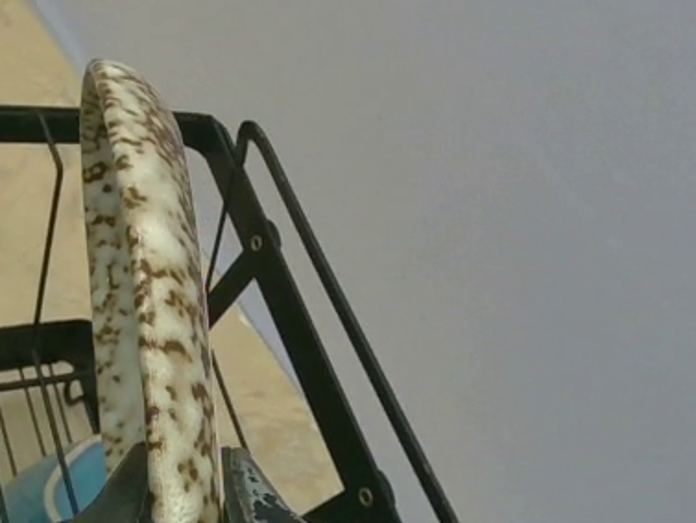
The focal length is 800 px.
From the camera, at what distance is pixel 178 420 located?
103mm

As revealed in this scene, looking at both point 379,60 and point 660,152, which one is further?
point 379,60

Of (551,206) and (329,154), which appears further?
(329,154)

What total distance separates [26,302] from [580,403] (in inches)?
13.00

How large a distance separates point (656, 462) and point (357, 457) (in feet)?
0.761

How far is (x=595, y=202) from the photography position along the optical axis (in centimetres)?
41.2

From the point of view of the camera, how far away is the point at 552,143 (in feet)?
1.367

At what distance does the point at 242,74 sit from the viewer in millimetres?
533

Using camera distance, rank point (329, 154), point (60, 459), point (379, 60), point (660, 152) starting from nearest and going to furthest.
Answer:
1. point (60, 459)
2. point (660, 152)
3. point (379, 60)
4. point (329, 154)

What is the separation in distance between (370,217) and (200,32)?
0.180 metres

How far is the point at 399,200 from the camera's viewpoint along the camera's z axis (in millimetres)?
483

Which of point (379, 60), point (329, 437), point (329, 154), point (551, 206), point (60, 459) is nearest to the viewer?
point (329, 437)

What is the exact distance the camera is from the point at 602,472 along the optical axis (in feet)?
1.473

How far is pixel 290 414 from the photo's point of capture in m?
0.551

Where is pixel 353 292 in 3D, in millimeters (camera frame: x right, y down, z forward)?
(1, 20, 524)

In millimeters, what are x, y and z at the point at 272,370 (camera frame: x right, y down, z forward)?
(-55, 77, 564)

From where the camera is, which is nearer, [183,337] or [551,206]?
[183,337]

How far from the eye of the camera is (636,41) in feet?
1.251

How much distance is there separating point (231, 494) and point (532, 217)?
13.65 inches

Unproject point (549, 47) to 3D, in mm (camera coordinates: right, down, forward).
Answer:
(94, -103, 404)

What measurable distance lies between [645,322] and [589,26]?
5.61 inches

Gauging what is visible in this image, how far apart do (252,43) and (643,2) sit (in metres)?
0.241

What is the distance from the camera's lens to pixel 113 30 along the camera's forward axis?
1.972ft
